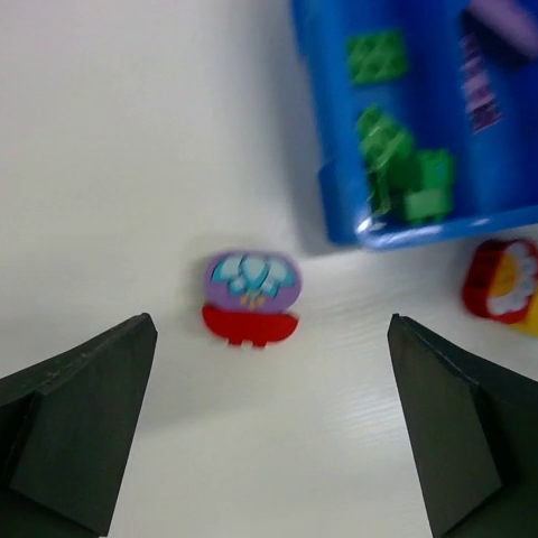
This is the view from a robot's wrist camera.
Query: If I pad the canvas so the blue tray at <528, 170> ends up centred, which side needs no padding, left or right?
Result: Left.
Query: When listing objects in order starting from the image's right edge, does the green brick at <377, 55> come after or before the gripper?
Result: Before.
